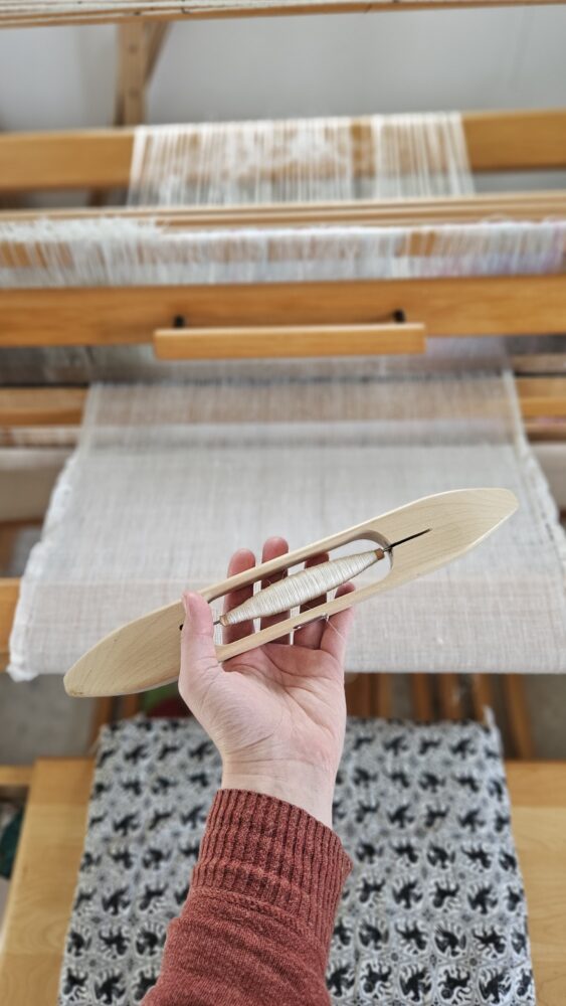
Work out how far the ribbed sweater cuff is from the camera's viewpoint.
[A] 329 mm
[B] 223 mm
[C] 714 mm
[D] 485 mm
D

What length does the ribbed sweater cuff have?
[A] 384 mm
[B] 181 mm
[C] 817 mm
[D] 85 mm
D

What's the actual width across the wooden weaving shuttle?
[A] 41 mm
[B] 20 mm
A

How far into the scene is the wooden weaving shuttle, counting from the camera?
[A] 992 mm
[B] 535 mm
B

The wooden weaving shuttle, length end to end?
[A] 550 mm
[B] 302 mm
B

